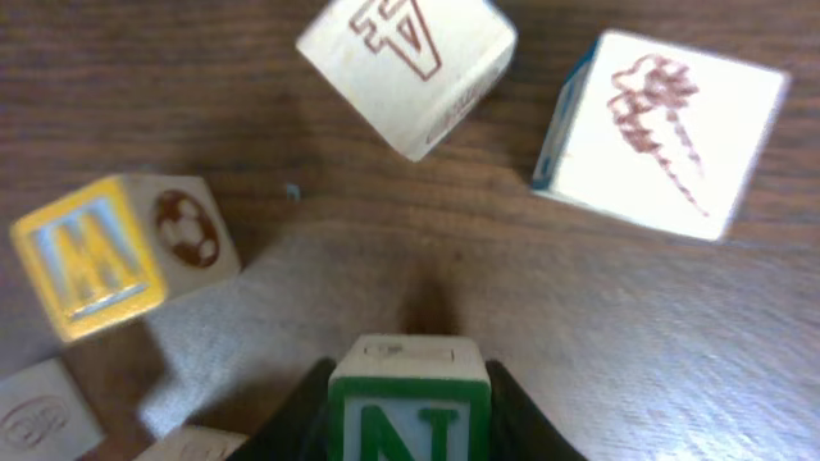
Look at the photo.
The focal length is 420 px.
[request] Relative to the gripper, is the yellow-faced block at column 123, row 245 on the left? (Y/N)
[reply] Y
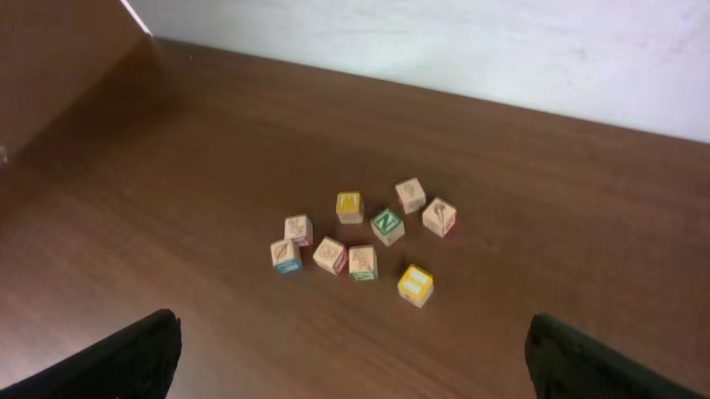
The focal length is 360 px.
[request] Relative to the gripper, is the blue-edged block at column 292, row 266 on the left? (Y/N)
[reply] Y
